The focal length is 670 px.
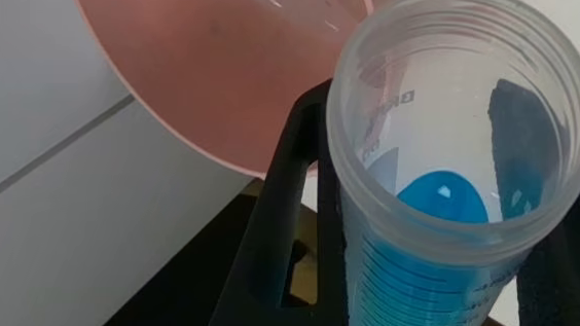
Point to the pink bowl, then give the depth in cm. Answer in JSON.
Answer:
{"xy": [179, 16], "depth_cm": 31.0}

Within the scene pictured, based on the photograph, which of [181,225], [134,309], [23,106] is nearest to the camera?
[23,106]

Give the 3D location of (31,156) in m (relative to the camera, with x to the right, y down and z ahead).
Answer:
(-0.158, -0.005, 0.430)

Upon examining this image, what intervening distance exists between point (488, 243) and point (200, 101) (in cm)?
23.4

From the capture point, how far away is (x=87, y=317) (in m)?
0.713

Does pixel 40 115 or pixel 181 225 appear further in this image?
pixel 181 225

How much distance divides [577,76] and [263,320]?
5.2 centimetres

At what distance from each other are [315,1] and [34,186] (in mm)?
273

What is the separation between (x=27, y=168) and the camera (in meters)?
0.432

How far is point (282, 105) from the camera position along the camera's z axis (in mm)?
301

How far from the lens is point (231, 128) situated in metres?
0.299

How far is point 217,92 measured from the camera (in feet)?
1.012

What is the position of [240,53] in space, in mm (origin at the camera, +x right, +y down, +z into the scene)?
(-23, -52, 315)

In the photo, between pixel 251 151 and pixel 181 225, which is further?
pixel 181 225

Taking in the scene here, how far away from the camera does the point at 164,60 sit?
1.005 feet

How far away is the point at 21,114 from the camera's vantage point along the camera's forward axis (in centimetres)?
40.1

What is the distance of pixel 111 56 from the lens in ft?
0.973

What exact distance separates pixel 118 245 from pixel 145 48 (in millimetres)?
384

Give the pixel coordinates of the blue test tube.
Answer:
[451, 193]
